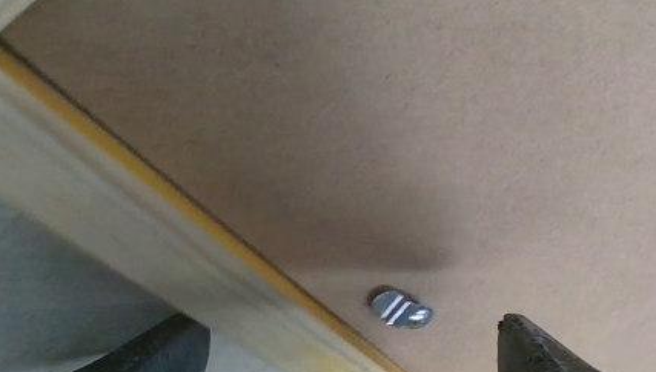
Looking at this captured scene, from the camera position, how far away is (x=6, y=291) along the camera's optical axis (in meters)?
0.128

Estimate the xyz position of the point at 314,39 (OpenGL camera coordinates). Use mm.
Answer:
(-2, 26, -119)

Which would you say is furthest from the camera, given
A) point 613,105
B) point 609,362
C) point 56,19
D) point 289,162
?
point 609,362

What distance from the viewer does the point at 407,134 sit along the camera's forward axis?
0.138 meters

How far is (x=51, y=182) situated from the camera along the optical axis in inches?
4.52

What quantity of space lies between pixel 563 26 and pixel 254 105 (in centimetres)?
6.7

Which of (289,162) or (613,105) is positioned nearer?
(289,162)

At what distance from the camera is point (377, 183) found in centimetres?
14.2

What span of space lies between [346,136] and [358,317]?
5.3cm

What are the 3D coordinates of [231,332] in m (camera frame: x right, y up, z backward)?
(-0.021, -0.033, -0.150)

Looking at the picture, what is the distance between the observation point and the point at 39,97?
106 mm

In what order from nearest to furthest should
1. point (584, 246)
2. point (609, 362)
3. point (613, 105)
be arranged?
1. point (613, 105)
2. point (584, 246)
3. point (609, 362)

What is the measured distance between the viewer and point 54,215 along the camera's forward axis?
11.9 centimetres

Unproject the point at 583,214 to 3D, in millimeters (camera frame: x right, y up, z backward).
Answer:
(69, -8, -173)

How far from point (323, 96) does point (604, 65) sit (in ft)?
0.221

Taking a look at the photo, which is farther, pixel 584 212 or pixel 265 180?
pixel 584 212

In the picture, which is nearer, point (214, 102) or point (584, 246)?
point (214, 102)

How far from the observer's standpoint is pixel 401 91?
131 millimetres

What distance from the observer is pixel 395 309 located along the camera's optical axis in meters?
0.163

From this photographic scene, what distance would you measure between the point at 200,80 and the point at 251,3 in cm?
1.6

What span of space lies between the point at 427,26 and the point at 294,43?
0.026m

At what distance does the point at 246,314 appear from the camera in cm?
14.7

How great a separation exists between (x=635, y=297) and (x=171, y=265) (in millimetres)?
154
